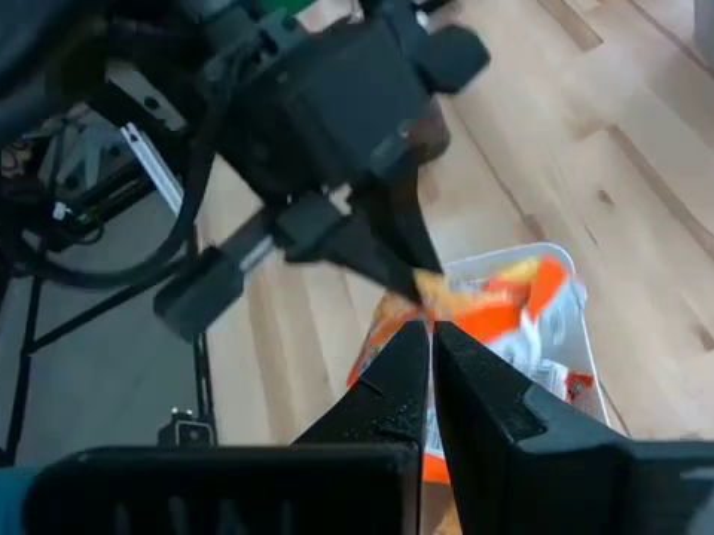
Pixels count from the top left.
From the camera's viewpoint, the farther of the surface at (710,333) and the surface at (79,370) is the surface at (79,370).
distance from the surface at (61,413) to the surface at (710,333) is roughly 2.27 meters
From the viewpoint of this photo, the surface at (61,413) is 2.01 meters away.
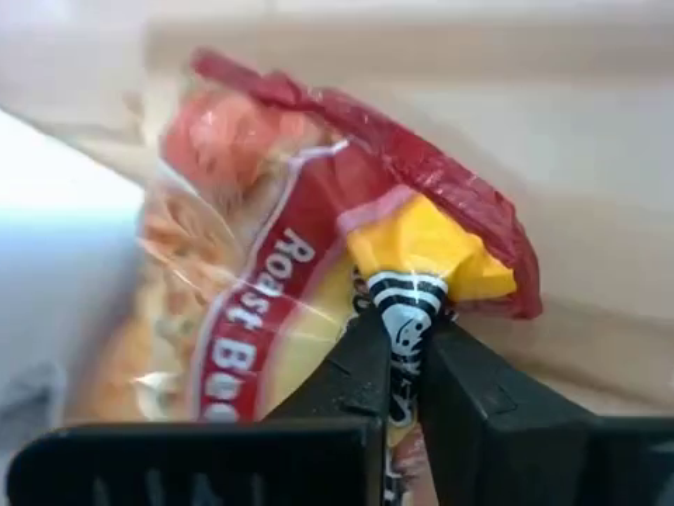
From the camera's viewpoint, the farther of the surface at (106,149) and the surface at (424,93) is the surface at (106,149).
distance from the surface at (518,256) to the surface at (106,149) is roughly 0.17 meters
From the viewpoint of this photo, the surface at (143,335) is 0.14 meters away.
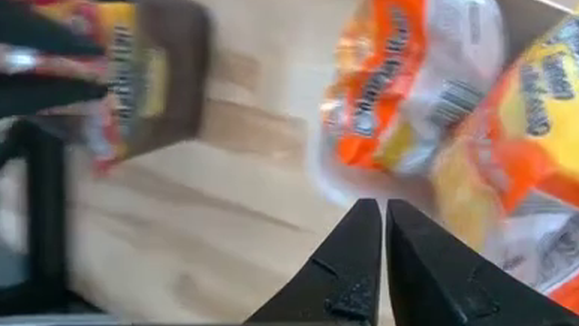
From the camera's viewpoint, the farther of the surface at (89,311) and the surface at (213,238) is the surface at (89,311).
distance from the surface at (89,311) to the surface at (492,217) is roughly 0.55 meters
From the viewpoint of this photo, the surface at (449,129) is 0.23 meters away.
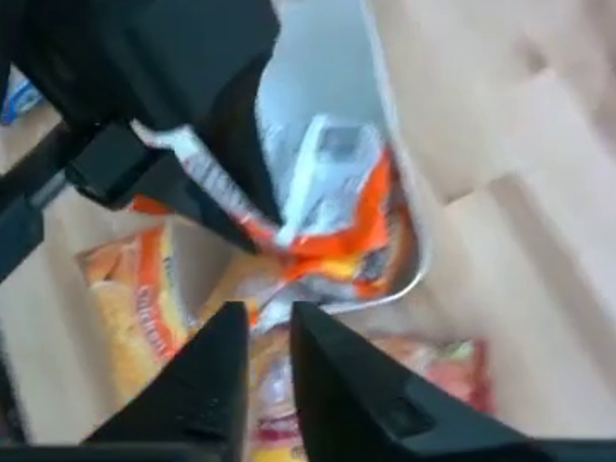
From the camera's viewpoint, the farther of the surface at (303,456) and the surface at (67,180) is the surface at (303,456).
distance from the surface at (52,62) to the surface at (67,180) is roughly 0.04 meters
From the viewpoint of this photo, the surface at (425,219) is 0.35 meters away.
